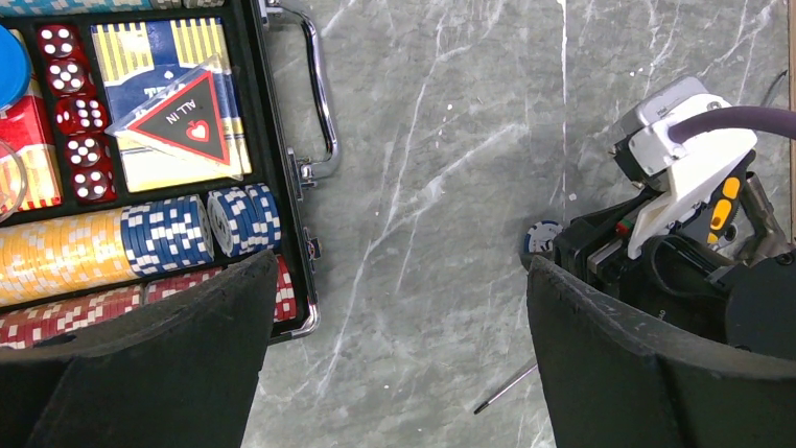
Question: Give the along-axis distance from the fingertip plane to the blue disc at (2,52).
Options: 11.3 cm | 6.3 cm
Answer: 11.3 cm

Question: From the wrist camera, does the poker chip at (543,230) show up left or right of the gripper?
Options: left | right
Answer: right

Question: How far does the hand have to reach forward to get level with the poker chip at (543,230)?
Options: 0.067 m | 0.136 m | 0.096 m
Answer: 0.136 m

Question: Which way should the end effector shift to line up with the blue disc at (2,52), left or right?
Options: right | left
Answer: left

